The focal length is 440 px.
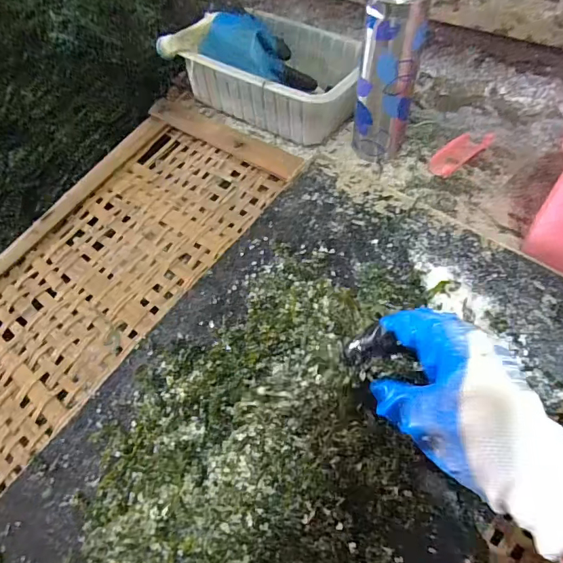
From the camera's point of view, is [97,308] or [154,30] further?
[154,30]

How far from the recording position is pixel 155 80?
0.714 m

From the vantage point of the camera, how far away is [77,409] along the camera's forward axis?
44.7 centimetres

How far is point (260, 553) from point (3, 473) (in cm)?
28.8

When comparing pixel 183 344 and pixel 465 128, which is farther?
pixel 465 128

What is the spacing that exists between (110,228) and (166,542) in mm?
380

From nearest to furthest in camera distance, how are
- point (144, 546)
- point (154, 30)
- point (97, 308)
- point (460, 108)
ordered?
point (144, 546) < point (97, 308) < point (460, 108) < point (154, 30)

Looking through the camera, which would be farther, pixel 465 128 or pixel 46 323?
pixel 465 128

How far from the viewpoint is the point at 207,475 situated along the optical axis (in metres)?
0.362

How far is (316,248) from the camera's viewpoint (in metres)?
0.456

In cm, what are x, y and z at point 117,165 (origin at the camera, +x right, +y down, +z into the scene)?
(-23.4, -16.5, 63.1)

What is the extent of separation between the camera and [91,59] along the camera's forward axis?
689 millimetres

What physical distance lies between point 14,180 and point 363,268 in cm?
58.2

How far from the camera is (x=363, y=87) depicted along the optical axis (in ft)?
1.727

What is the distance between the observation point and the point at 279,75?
24.56 inches

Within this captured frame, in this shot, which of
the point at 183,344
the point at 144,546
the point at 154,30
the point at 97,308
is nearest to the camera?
the point at 144,546

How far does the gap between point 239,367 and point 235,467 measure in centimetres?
8.0

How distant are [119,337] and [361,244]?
0.279 meters

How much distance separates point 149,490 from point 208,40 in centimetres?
55.8

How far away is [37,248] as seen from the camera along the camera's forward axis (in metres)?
0.586

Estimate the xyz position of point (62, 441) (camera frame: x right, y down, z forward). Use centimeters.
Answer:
(-21.2, 15.5, 42.7)

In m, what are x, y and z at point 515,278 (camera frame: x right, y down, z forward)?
(0.214, -0.003, 0.404)

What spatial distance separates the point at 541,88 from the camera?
52.5cm
